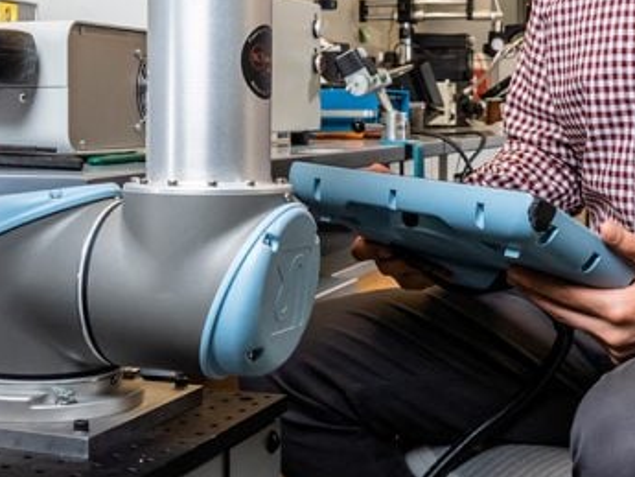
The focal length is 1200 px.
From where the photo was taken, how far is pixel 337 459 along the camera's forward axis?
3.79 feet

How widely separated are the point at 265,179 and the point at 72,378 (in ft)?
0.63

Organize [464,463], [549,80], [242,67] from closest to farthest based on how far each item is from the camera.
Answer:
1. [242,67]
2. [464,463]
3. [549,80]

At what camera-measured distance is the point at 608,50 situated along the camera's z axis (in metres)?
1.30

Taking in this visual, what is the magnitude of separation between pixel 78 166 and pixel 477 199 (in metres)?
0.47

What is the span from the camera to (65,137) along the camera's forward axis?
4.00 ft

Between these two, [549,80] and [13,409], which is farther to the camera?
[549,80]

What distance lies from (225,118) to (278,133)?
1021 mm

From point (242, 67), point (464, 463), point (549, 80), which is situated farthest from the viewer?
point (549, 80)

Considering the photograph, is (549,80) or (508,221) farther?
(549,80)

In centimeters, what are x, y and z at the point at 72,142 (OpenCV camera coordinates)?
(-25, -10, 122)

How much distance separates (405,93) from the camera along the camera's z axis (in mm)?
2883

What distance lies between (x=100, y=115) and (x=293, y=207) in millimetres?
569

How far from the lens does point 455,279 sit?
1.10m

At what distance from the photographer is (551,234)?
0.88m

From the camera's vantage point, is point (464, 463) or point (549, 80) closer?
point (464, 463)

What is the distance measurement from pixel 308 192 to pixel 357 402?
0.26 meters

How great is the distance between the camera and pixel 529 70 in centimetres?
146

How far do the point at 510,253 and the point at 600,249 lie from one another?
82mm

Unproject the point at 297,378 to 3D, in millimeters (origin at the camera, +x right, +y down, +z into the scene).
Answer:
(-20, 134, 1176)

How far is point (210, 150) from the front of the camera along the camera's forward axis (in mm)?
738

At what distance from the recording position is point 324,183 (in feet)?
3.19

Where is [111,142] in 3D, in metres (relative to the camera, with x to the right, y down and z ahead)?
(-0.22, -0.10, 1.29)
